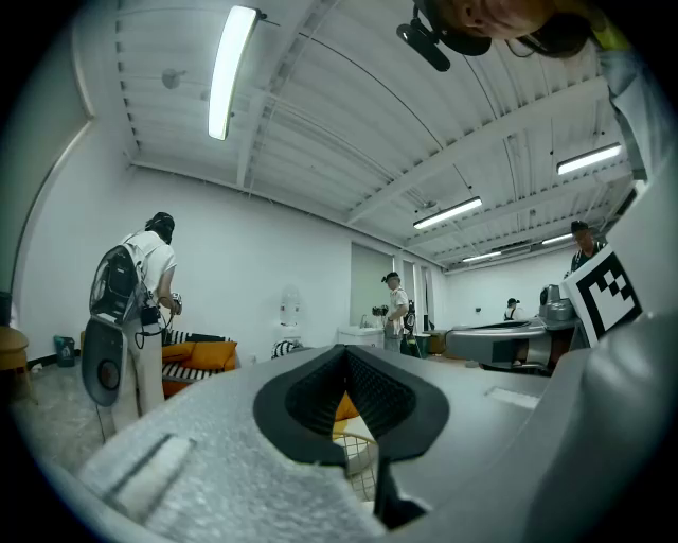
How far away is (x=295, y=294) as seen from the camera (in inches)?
86.38

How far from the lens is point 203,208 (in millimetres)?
1822

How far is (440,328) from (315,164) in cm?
564.6

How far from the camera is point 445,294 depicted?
5.231 m

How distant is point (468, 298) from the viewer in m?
4.692

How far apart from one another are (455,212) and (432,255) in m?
2.979

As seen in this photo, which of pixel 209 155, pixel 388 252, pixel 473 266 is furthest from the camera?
pixel 473 266

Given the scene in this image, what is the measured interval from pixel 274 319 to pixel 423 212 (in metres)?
3.205

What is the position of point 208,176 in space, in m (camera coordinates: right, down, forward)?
(-1.935, -1.312, 1.759)

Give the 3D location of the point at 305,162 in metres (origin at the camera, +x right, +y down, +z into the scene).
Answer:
(-0.473, -1.399, 1.921)

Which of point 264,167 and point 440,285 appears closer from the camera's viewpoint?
point 264,167

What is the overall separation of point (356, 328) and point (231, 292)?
2.108 meters

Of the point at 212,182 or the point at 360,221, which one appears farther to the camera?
the point at 360,221

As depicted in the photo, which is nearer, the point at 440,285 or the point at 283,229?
the point at 283,229

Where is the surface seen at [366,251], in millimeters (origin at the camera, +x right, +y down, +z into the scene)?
(564, -322, 3524)

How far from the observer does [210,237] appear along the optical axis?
6.013 ft

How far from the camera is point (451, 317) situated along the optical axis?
16.343 ft

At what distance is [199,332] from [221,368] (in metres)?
0.760

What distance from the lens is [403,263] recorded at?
4.304 metres

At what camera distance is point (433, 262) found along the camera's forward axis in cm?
483.3

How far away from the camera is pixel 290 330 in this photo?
6.666ft

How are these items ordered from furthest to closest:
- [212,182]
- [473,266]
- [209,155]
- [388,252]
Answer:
[473,266]
[388,252]
[212,182]
[209,155]

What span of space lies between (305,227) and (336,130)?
5.274ft
